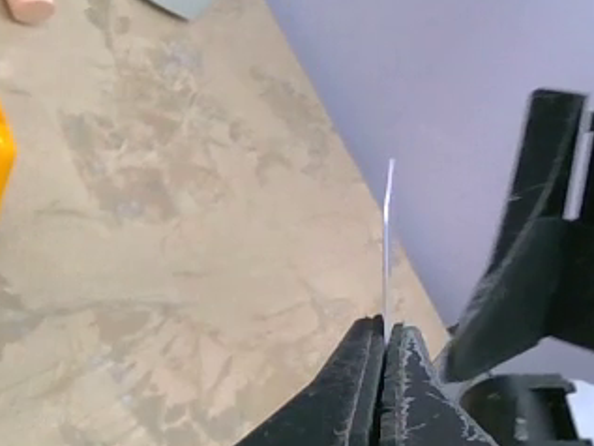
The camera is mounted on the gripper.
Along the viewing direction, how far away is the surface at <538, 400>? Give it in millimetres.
483 millimetres

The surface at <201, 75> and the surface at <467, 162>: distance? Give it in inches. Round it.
12 inches

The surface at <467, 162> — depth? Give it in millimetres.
767 millimetres

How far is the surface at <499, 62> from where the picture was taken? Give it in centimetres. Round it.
73 centimetres

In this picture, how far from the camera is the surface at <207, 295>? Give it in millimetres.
502 millimetres

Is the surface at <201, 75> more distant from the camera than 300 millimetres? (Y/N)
Y

